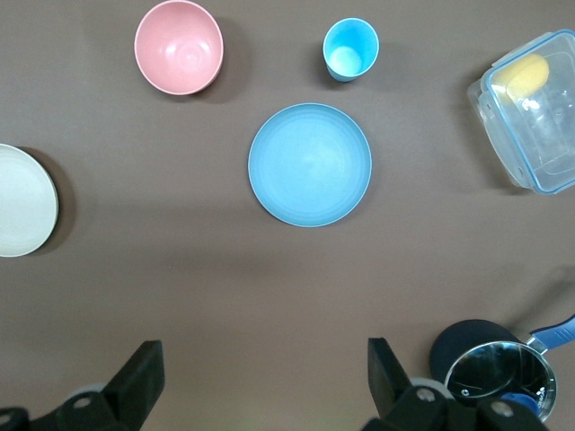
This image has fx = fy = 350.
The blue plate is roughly 8.1 inches across.
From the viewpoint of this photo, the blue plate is 23.0 inches away.
